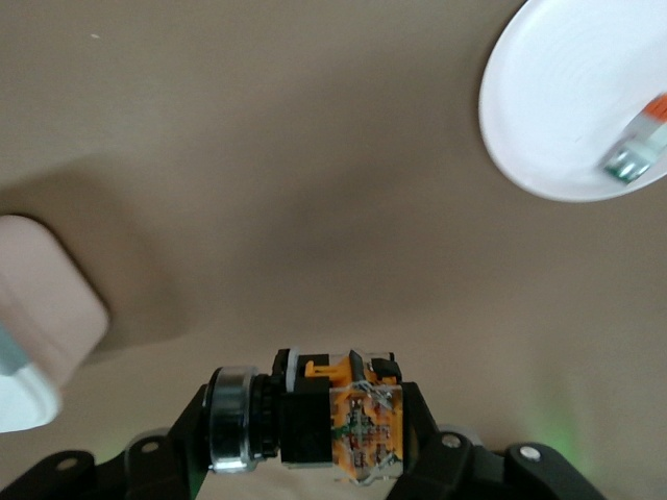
The surface at (x=625, y=382) and the surface at (x=239, y=407) sit about 21 in from each other.
The surface at (x=374, y=268) and the surface at (x=247, y=464) sit about 13 in from each other.
Straight-line distance, the surface at (x=588, y=230) to the surface at (x=299, y=361): 14 in.
The estimated depth of the surface at (x=299, y=361) from the camera is 6 in.
